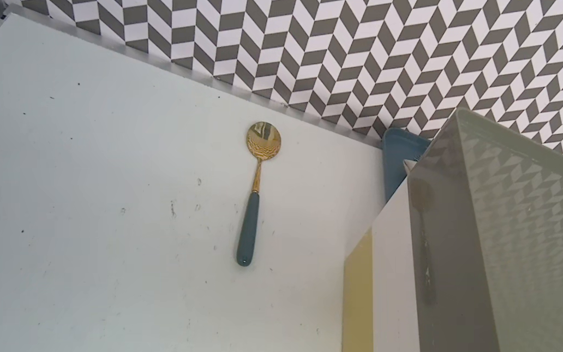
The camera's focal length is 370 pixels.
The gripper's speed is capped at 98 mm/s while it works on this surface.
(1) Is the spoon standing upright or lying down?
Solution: Lying down
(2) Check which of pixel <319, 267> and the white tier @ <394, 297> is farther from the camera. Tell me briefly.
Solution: It would be pixel <319, 267>.
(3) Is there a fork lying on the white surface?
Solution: No, there isn't.
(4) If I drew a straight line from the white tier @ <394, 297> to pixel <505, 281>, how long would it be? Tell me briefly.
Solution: About 4.3 inches, straight-line.
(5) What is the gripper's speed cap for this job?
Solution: The gripper's speed is capped at 98 mm/s.
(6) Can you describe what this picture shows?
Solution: A gold spoon with a dark teal handle lies on a speckled white surface, next to a glossy object with yellow, white, grey and pale green sections, with a grey-and-white geometric pattern behind.
